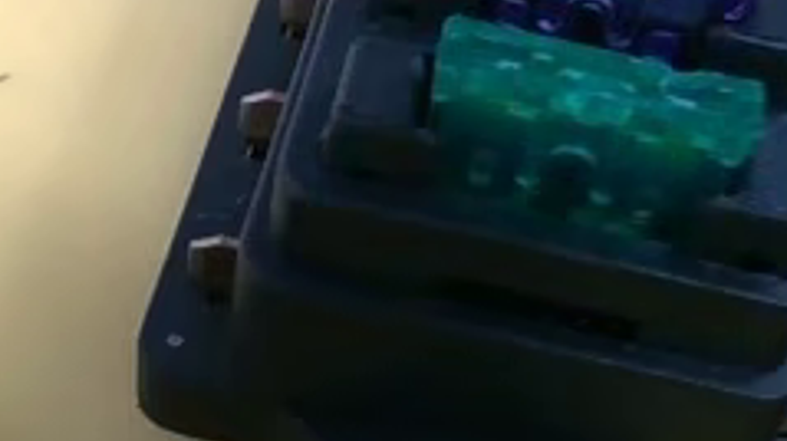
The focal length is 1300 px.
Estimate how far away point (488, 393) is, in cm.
9.0
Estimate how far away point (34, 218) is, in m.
0.12
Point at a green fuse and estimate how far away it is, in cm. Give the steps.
Location: (584, 136)
Edges: (433, 101), (745, 170)
Size in the image = √((745 − 433)² + (170 − 101)²) = 320 px
Actual size ≈ 2.0 cm
Depth = focal length × actual size ÷ size in the image = 1300 × 2.0 ÷ 320 = 8.1 cm
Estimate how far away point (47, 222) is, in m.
0.12
